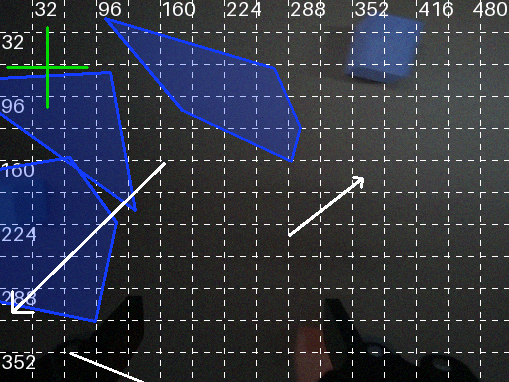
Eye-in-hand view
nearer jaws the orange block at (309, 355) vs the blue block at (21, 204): orange block
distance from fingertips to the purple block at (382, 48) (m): 0.332
